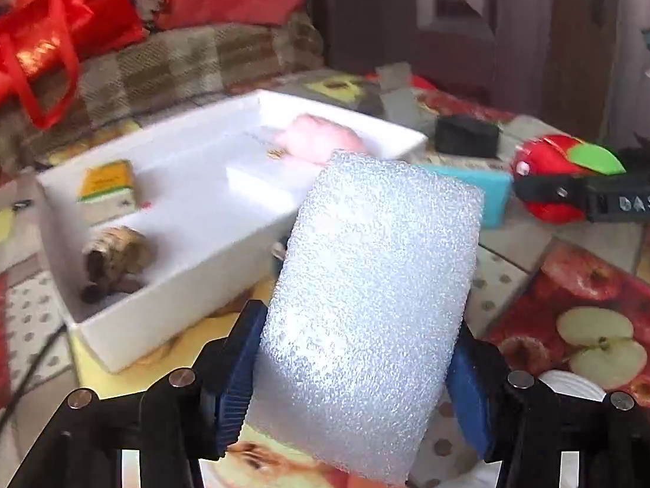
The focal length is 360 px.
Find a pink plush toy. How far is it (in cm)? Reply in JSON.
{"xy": [318, 137], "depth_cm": 29.3}
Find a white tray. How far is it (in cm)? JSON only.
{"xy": [165, 308], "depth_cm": 16.6}
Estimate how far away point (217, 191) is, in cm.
30.7
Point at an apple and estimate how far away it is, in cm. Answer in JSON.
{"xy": [545, 155], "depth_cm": 21.3}
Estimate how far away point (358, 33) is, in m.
0.81
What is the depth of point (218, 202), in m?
0.29
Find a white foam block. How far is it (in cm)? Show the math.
Position in the image: (371, 297)
Edge pixels: (274, 290), (455, 339)
Size in the image = √((455 - 274)² + (339 - 290)²) = 188 px
Real size ≈ 5.5 cm
Distance from the camera = focal length · real size / size in the image = 360 · 5.5 / 188 = 10.5 cm
